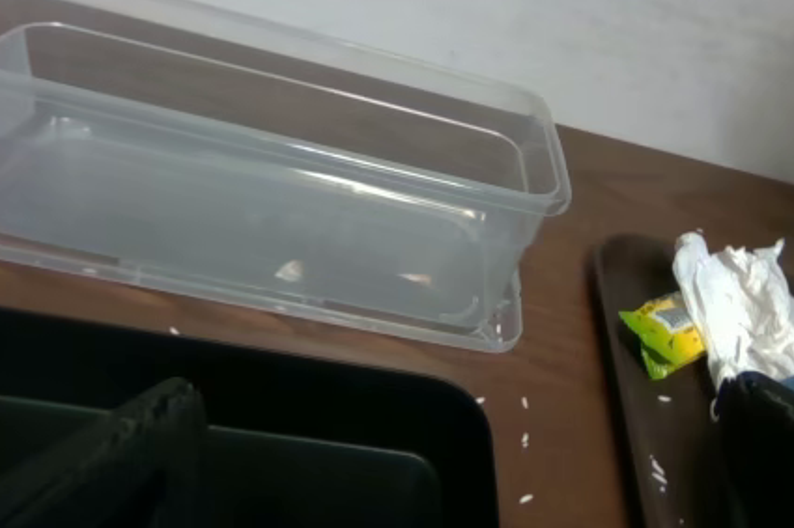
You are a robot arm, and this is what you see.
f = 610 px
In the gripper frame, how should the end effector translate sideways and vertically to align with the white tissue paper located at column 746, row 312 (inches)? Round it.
7 right, 6 down
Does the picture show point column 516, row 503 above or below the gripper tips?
below
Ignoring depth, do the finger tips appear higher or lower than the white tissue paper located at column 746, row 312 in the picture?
lower
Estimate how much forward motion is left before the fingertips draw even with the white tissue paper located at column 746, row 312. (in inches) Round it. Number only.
9
